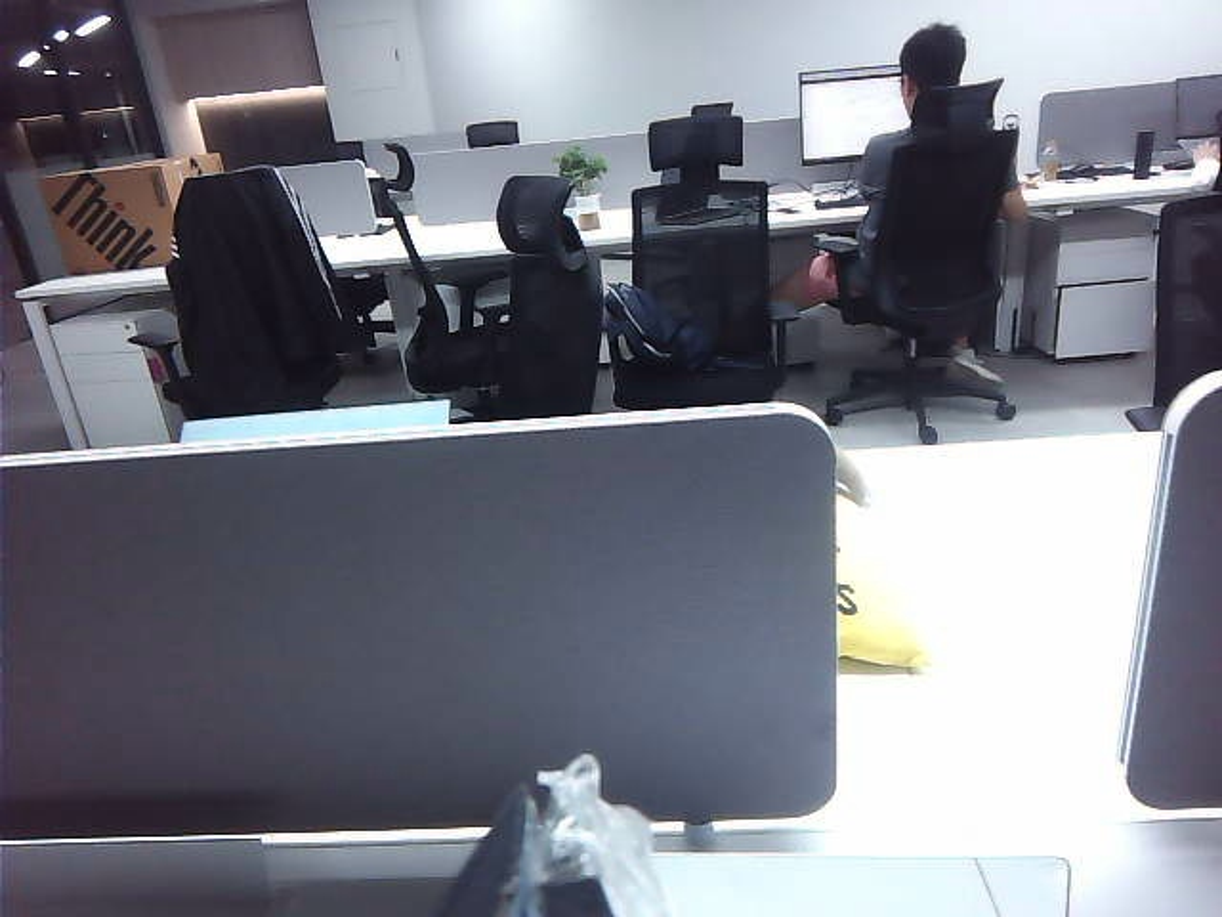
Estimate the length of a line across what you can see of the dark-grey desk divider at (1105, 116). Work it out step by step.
Actual size: about 32.0 cm
Edge pixels: (1103, 89), (1110, 161)
Size in the image = sqrt((1110 - 1103)^2 + (161 - 89)^2) = 72 px
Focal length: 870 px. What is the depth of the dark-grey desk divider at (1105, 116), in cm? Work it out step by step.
Depth = focal length * actual size / size in the image = 870 * 32.0 / 72 = 386.7 cm
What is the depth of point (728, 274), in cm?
296.1
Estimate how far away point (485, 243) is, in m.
3.430
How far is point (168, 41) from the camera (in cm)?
549.7
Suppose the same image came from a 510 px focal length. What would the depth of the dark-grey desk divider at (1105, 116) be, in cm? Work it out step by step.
Depth = focal length * actual size / size in the image = 510 * 32.0 / 72 = 226.7 cm
